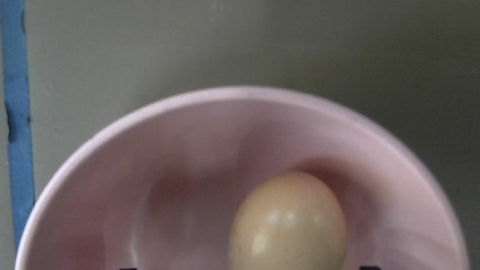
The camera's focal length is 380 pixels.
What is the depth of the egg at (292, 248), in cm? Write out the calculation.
True size ≈ 4.1 cm
Edge pixels: (228, 248), (345, 248)
Size in the image = 345 - 228 = 117 px
Depth = focal length × true size / size in the image = 380 × 4.1 / 117 = 13.3 cm
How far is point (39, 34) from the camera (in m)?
0.150
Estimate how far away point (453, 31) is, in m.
0.148
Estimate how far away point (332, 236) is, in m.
0.131
